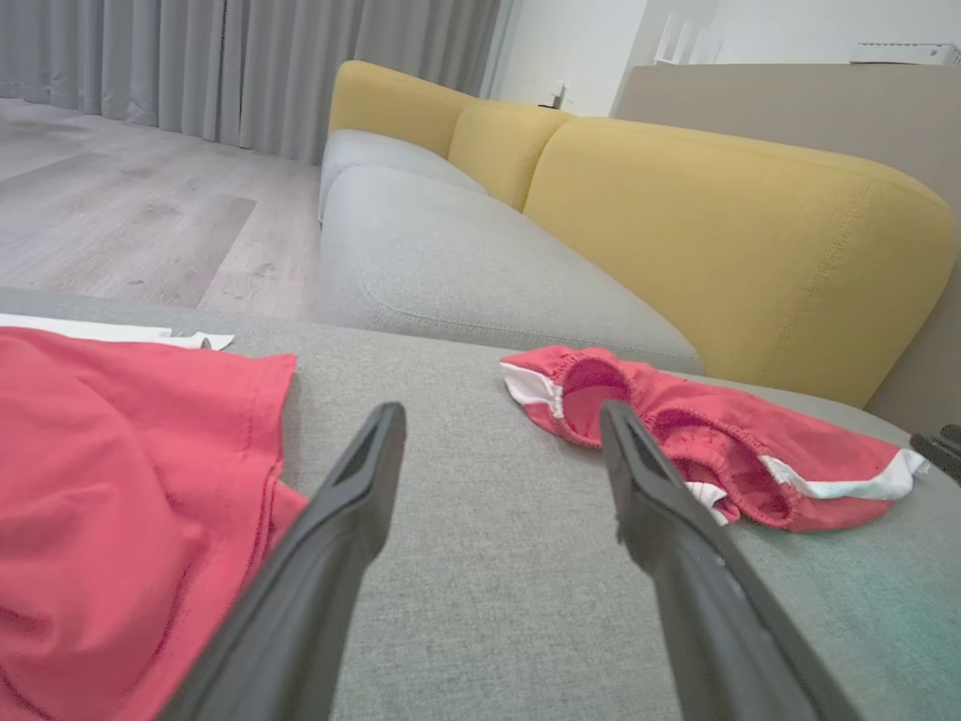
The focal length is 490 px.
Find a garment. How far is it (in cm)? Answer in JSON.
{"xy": [775, 467], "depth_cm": 29.0}
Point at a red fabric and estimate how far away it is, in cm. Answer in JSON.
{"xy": [81, 509], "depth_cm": 15.4}
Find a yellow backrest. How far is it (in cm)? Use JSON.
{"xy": [779, 243], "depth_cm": 73.1}
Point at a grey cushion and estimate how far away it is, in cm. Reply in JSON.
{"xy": [445, 268], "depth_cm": 67.5}
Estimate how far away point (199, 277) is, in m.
1.245
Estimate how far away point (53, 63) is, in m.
2.509
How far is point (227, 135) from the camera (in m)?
2.949
